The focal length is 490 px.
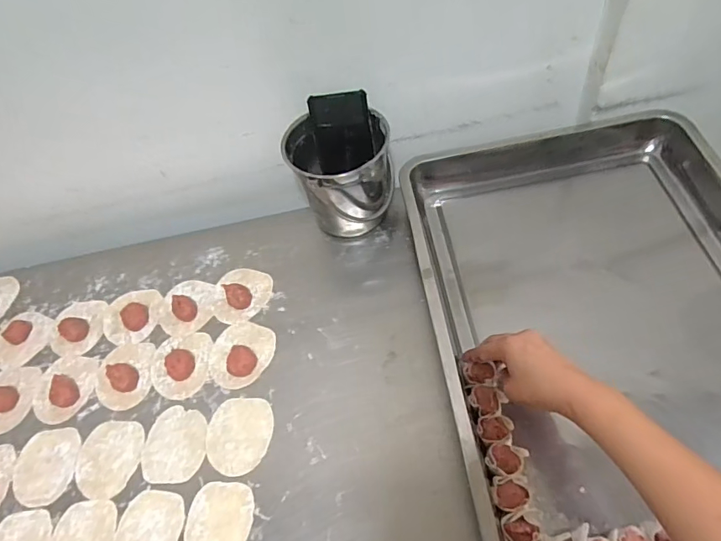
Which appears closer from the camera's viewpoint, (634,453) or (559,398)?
(634,453)

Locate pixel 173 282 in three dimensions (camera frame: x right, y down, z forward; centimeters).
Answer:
(-26.1, 1.7, 68.2)

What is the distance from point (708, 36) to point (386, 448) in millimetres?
633

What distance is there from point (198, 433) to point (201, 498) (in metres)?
0.070

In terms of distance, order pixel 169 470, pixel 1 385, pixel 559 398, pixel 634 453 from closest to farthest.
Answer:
pixel 634 453, pixel 559 398, pixel 169 470, pixel 1 385

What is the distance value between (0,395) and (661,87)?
951 millimetres

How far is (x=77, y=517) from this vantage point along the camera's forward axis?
0.520 meters

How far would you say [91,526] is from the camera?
512mm

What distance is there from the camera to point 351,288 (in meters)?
0.643

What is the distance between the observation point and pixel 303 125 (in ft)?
2.101

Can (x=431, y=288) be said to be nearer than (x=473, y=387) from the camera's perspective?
No

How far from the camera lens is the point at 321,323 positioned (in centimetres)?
61.5

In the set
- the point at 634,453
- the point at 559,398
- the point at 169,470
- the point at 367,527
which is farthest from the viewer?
the point at 169,470

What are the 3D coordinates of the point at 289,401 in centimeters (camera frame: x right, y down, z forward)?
(-8.2, 14.9, 55.8)

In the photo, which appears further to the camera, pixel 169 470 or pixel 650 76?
pixel 650 76

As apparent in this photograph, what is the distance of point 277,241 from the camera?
2.348ft

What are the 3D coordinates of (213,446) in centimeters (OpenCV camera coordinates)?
(-16.3, 19.5, 54.0)

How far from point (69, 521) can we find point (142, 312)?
248mm

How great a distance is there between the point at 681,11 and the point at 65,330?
2.831 feet

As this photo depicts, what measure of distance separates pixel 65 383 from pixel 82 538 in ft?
0.612

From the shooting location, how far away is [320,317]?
62.1cm

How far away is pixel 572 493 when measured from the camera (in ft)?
1.564

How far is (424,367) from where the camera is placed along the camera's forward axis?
1.837 ft
